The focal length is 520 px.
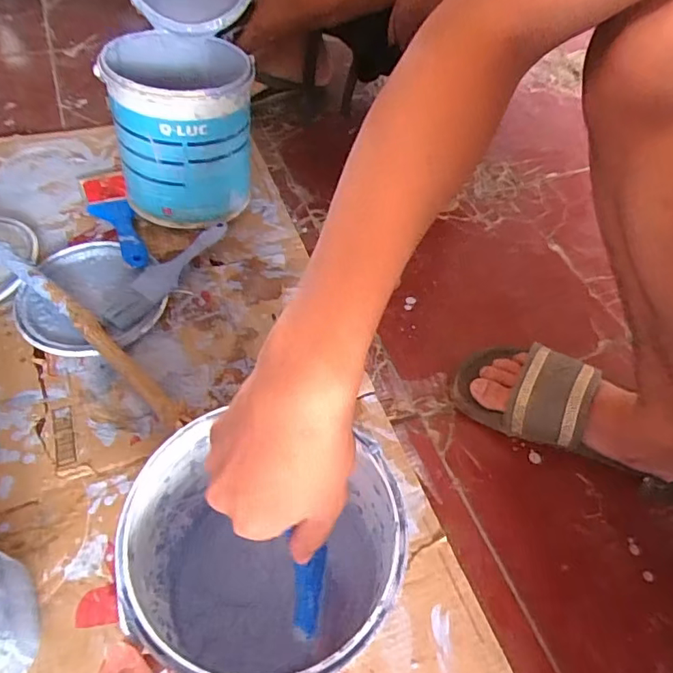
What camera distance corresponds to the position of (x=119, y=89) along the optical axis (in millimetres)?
597

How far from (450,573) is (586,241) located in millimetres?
543

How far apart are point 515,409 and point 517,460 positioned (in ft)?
0.189

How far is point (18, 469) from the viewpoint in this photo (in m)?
0.527

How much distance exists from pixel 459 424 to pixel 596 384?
0.152 m

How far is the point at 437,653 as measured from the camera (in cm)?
45.5

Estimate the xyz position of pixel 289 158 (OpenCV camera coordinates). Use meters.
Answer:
(-0.078, -0.298, 0.874)

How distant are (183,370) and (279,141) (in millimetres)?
487

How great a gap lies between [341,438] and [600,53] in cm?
26.7

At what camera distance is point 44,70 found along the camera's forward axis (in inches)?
39.93

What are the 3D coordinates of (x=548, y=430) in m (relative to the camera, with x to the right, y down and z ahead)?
(0.229, 0.101, 0.564)

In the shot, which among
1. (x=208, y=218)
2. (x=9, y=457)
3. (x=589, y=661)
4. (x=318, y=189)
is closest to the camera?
(x=589, y=661)

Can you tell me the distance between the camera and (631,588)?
1.654 ft

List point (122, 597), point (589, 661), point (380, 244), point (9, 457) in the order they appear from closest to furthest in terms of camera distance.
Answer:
point (380, 244), point (122, 597), point (589, 661), point (9, 457)

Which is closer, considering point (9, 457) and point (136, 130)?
point (9, 457)

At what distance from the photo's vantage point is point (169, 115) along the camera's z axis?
1.989ft

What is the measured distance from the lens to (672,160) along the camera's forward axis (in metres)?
0.278

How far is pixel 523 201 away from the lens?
0.848 metres

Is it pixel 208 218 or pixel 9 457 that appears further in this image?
pixel 208 218

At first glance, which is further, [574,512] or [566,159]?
[566,159]

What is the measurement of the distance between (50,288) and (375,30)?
589 millimetres

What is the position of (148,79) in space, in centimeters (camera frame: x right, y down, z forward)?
(-26.6, -36.4, 73.9)

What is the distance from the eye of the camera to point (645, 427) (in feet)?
1.673
